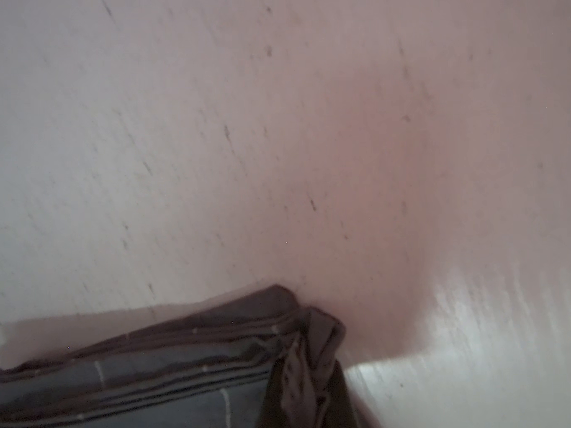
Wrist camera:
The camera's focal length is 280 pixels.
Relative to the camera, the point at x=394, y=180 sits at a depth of 3.0 inches.
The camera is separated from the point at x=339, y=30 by 2.8 inches.
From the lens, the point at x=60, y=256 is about 4.6 inches away.
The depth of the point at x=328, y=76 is 3.0 inches.
